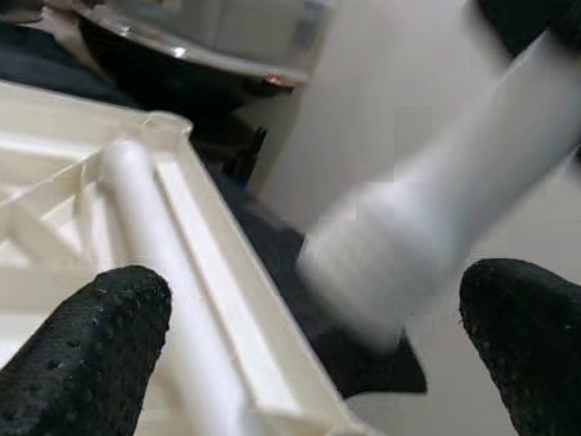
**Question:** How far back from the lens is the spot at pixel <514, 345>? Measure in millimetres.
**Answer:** 85 mm

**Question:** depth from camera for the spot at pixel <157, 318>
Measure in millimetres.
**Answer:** 95 mm

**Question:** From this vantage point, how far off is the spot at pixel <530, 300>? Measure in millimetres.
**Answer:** 82 mm

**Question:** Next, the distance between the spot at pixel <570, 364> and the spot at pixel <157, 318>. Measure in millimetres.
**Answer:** 72 mm

